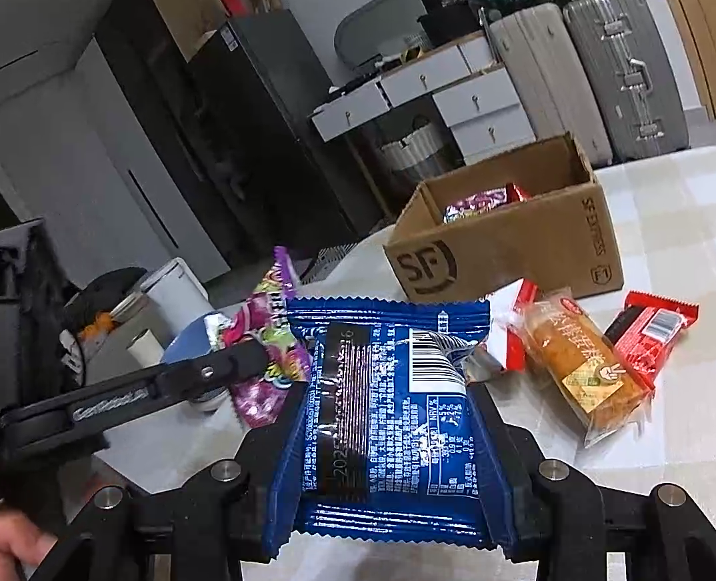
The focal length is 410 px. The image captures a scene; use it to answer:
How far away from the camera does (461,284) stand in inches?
15.34

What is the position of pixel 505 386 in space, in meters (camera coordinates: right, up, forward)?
(0.119, -0.079, 0.313)

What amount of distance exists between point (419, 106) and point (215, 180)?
1.649 m

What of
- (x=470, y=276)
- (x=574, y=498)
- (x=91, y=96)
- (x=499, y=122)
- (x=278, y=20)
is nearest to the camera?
(x=574, y=498)

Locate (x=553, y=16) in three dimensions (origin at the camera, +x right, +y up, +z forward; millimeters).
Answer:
(903, 1315, 1468)

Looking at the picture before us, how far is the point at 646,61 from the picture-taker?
132.8 cm

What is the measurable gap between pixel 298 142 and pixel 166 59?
130.2 centimetres

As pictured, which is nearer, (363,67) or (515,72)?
(515,72)

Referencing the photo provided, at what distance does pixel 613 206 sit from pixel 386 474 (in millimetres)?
497

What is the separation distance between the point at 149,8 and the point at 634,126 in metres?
3.204

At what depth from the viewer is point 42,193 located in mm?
2815

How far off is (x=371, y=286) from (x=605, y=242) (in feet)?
1.213

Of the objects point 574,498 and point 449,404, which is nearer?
point 574,498

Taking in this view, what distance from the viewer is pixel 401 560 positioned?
0.740ft

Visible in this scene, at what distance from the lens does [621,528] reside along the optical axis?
58 mm

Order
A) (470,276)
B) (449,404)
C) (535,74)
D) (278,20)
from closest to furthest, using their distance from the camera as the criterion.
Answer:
(449,404)
(470,276)
(535,74)
(278,20)

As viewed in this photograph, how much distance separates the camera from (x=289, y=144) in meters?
2.460

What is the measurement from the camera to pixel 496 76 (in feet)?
5.955

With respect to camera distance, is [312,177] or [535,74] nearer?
[535,74]

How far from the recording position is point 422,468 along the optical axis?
95 millimetres

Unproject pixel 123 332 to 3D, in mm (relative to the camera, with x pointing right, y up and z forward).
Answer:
(-845, -148, 1298)

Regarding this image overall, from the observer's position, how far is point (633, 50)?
1.335 m

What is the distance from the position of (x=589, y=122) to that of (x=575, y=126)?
0.262ft
